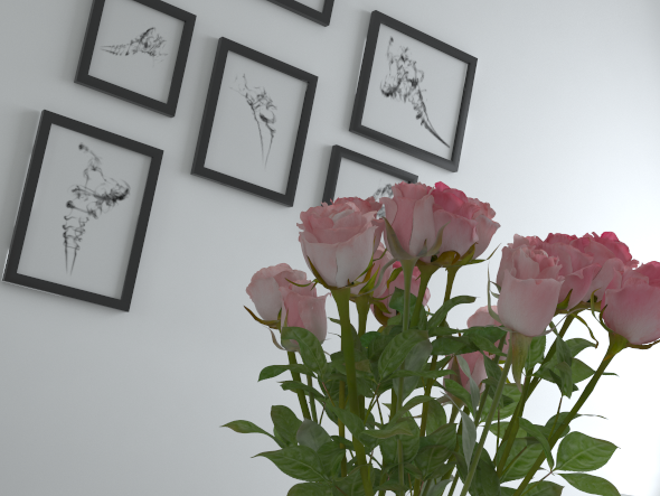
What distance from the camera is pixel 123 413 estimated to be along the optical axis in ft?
5.77

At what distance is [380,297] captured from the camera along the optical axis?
957mm

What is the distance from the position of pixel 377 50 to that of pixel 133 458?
3.23ft

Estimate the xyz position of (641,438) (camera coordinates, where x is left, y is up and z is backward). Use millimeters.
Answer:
(-779, -478, -2526)

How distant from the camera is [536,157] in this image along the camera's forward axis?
239 centimetres

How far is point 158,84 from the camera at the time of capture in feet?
6.03

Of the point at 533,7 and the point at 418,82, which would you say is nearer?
the point at 418,82

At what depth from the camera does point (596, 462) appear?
742 millimetres

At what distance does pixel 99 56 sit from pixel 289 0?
431 mm

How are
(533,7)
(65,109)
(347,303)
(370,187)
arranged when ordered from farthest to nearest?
(533,7) > (370,187) > (65,109) > (347,303)

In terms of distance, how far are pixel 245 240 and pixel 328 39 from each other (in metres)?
0.47

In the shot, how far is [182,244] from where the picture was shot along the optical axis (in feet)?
6.07

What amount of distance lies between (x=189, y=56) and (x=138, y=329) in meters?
0.53

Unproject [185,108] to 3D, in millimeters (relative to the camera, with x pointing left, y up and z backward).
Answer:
(274, 264, -1875)

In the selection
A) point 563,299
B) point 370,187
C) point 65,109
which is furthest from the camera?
point 370,187

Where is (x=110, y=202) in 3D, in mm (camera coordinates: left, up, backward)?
(395, 83, -1765)

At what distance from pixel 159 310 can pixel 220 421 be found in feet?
0.81

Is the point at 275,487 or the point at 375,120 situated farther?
the point at 375,120

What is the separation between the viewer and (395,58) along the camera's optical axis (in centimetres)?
215

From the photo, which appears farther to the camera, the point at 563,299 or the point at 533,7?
the point at 533,7

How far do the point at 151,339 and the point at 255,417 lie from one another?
0.27m

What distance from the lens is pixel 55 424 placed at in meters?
1.69

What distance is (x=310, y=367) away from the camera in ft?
2.55
